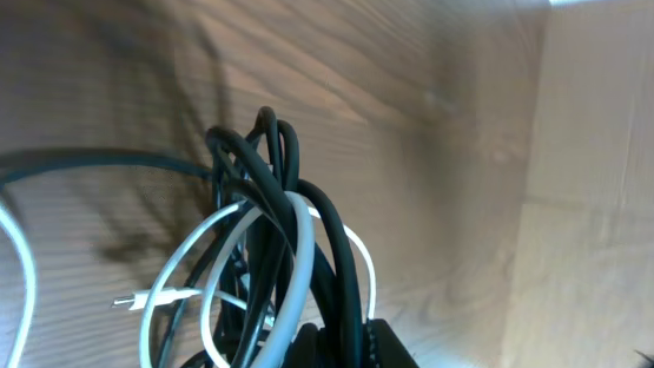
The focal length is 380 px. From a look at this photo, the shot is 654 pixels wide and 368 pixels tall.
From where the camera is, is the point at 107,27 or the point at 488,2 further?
the point at 488,2

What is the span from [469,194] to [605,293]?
30.5 cm

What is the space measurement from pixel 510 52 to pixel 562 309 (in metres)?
0.458

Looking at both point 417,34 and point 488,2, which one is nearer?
point 417,34

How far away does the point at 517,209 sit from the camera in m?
0.713

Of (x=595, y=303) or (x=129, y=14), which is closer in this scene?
(x=129, y=14)

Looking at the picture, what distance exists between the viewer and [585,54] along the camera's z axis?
65.8 centimetres

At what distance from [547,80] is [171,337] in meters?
0.736

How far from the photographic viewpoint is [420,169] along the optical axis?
0.429m

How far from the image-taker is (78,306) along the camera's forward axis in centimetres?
16.6

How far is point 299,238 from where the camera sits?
0.084 metres

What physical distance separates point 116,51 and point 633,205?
748 mm

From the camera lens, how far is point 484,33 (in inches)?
20.55

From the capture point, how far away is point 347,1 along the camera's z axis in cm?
27.8

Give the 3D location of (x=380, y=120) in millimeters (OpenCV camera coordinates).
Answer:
(47, -56, 343)

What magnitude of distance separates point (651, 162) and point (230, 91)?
2.276 feet

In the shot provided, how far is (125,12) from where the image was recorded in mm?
162

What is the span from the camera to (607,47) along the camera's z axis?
64.0 cm

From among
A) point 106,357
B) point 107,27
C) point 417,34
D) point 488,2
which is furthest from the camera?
point 488,2

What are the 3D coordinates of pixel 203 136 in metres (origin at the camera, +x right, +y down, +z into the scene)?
(-0.065, -0.025, 0.201)

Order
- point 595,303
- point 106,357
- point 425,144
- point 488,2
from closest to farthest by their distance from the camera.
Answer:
point 106,357 → point 425,144 → point 488,2 → point 595,303

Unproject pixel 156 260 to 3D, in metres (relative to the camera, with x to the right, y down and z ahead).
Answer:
(-0.086, 0.038, 0.191)

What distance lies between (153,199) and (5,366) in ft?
0.280
